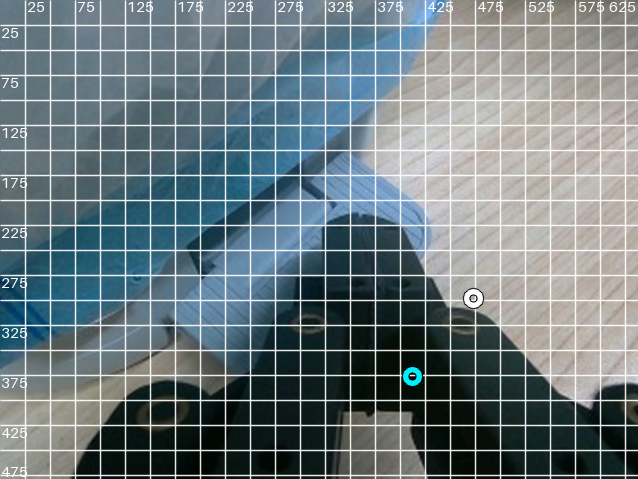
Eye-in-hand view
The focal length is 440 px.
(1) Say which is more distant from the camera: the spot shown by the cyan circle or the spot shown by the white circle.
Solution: The spot shown by the white circle
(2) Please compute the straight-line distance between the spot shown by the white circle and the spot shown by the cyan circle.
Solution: 2.1 inches
